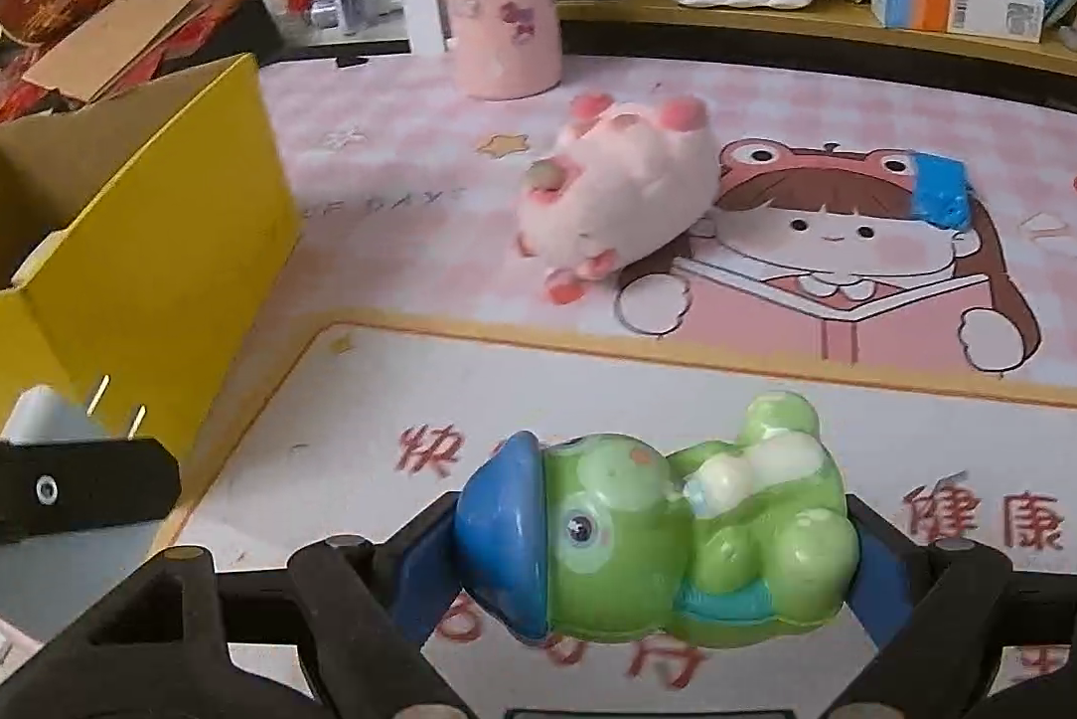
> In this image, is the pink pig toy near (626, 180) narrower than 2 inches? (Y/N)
N
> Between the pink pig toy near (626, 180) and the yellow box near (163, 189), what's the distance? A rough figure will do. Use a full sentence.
The distance from the pink pig toy near (626, 180) to the yellow box near (163, 189) is 8 inches.
